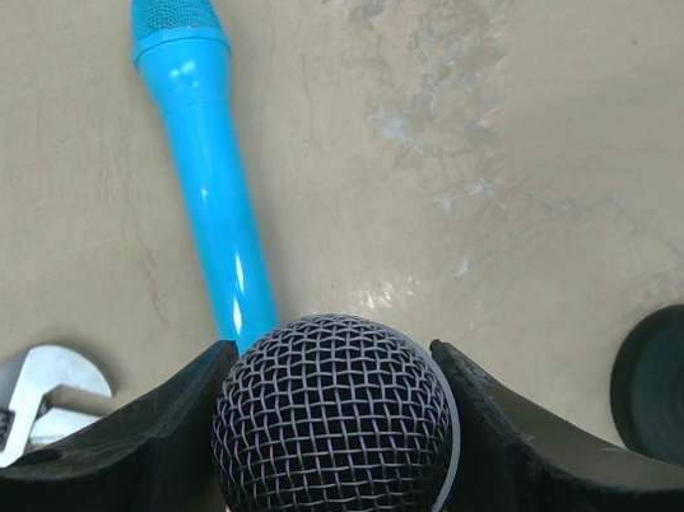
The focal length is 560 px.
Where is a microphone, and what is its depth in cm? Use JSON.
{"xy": [336, 442], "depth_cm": 9.4}
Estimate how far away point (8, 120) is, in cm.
28.6
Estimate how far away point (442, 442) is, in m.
0.101
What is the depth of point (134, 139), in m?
0.297
